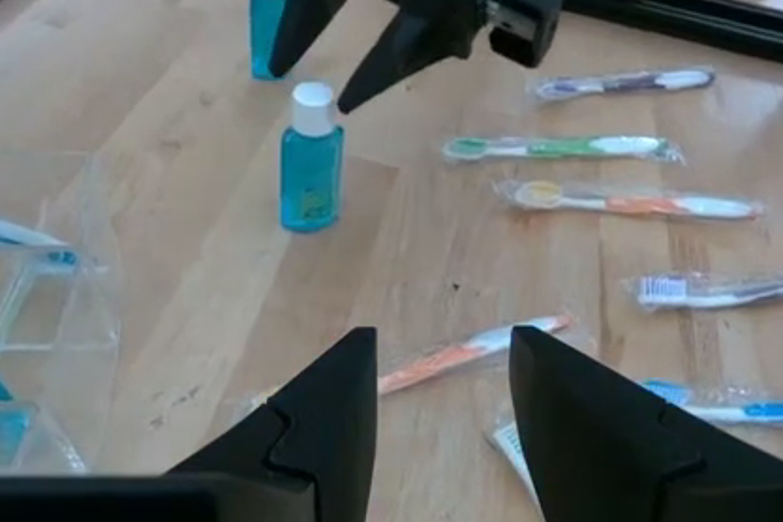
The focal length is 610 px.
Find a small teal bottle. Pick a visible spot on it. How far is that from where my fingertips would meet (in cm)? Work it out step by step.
Where the fingertips would meet: pixel (440, 347), depth ≈ 11.0 cm
Small teal bottle: pixel (310, 149), depth ≈ 32.3 cm
Ahead = object depth − fingertip depth = 32.3 − 11.0 = 21.3 cm
Right of the fingertips ≈ -4.9 cm
Down from the fingertips ≈ -6.7 cm
Total distance = √(ahead² + right² + down²) = √(21.3² + (-4.9)² + (-6.7)²) = 22.9 cm
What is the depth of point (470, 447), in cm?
29.1
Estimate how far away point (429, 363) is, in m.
0.315
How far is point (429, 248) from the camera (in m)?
0.371
